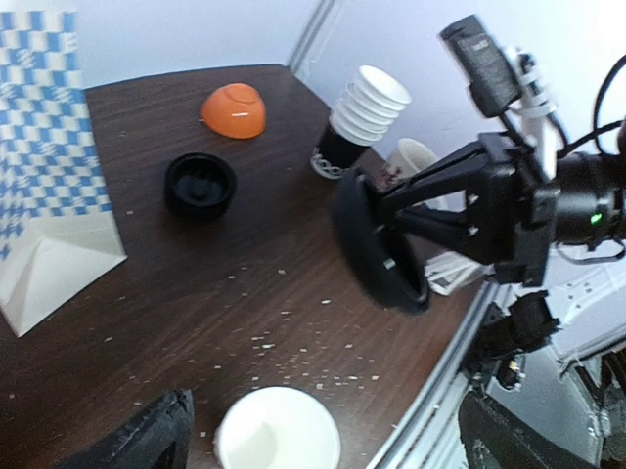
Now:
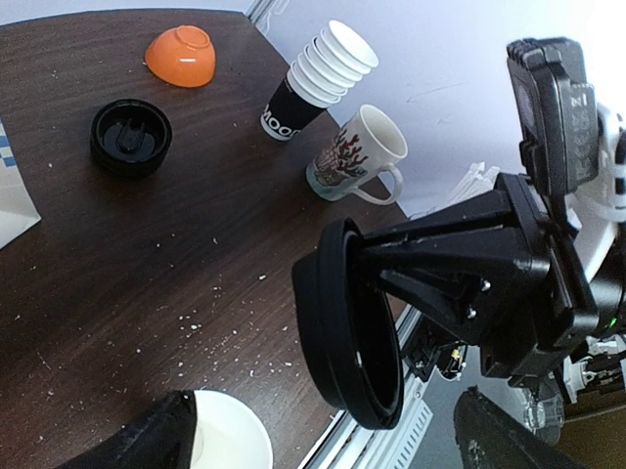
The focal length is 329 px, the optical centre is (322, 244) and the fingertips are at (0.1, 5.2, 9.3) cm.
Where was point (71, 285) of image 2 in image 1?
[156, 313]
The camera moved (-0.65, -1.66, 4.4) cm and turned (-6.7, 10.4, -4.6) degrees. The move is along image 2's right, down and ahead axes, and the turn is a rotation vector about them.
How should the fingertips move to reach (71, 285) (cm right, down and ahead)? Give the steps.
Match in image 1: (156, 313)
Lens distortion: too large to triangulate
Depth ≈ 23.6 cm
Right of the camera ≈ -22.6 cm
Down from the camera ≈ 3.8 cm
From the fingertips = (right, down, depth) − fingertips = (-22.6, 3.8, 23.6) − (0.1, 5.2, 9.3) = (-22.7, -1.4, 14.3) cm
Between the fingers? no
